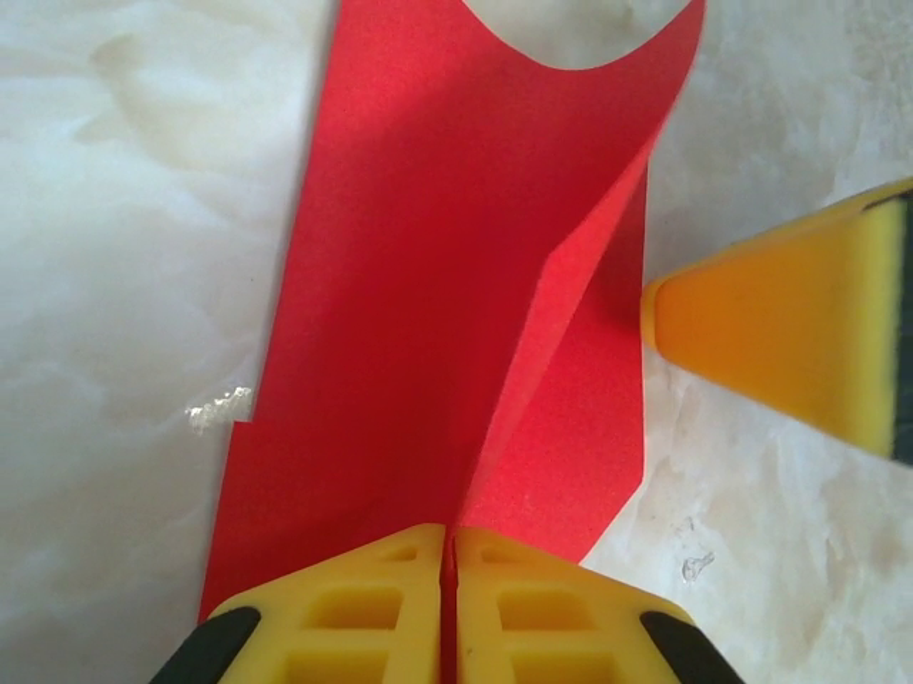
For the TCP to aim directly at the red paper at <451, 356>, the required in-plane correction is 0.0 centimeters to the left and 2.0 centimeters up.
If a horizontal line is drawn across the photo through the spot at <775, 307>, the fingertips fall below it.
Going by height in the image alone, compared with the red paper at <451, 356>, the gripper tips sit lower.
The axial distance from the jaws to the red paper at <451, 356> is 3.3 centimeters.
